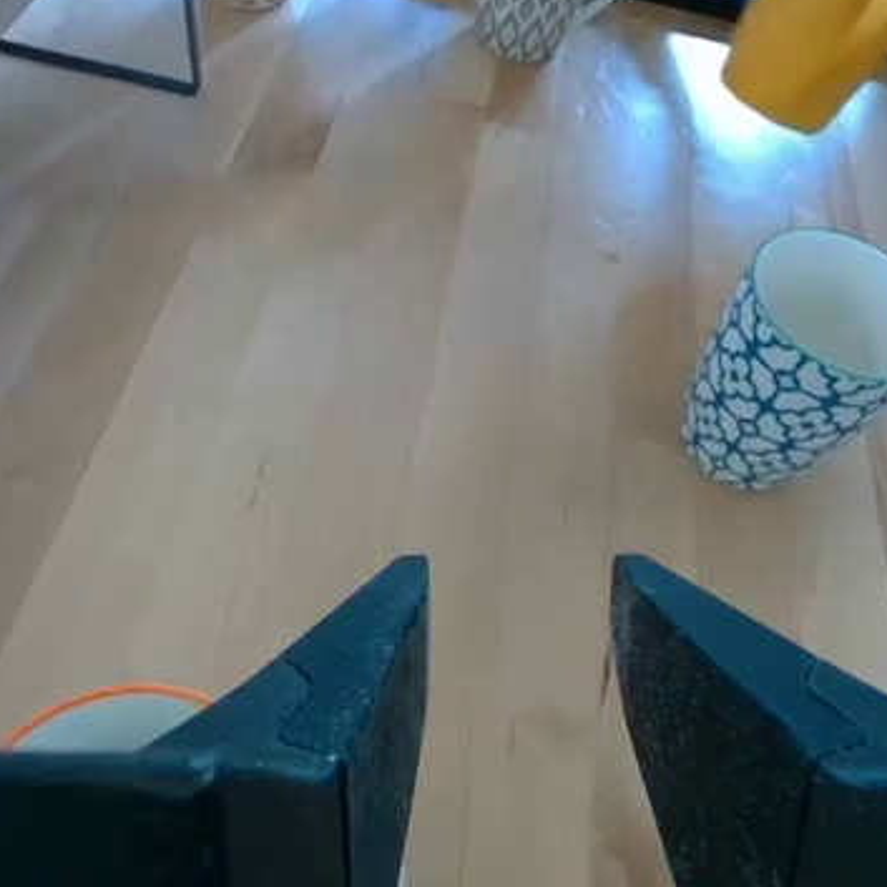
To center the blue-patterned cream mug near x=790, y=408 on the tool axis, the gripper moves 13.4 centimetres to the right and 4.6 centimetres down.
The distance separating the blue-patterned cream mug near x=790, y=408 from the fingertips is 26.8 centimetres.
